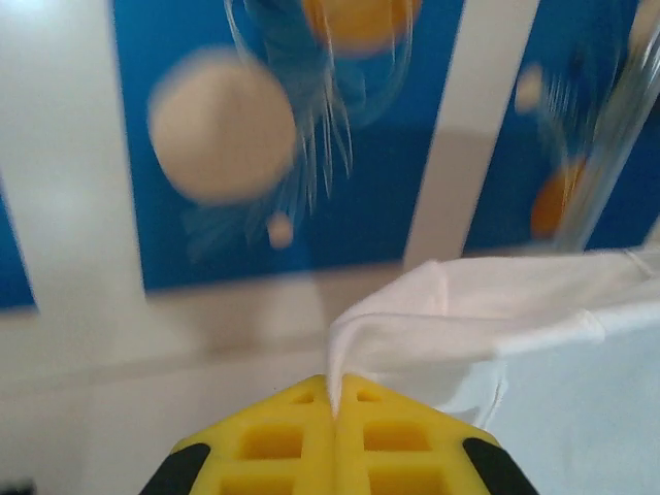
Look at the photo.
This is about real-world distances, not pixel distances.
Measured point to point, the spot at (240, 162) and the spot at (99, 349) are 33.4 cm apart.
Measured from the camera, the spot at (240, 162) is 51.2 cm away.
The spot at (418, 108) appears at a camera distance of 57.2 cm.
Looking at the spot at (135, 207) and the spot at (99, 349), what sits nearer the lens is the spot at (135, 207).
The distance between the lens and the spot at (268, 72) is 47.1 cm.
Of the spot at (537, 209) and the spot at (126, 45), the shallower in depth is the spot at (126, 45).
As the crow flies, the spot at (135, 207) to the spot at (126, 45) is 18.0 cm.
